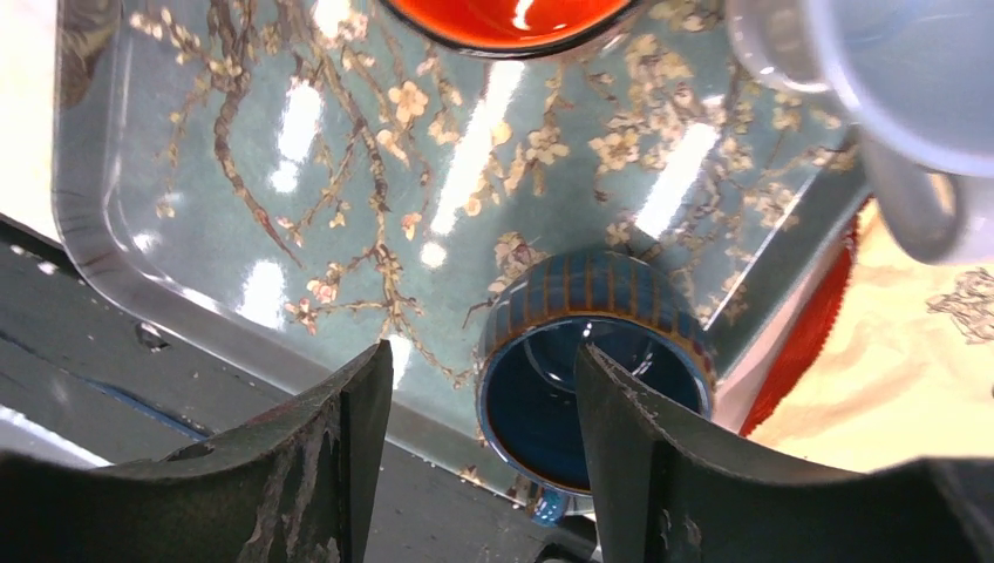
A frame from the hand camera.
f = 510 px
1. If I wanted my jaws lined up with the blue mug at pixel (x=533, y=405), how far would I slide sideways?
1.9 cm right
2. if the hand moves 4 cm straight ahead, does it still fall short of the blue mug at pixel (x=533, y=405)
No
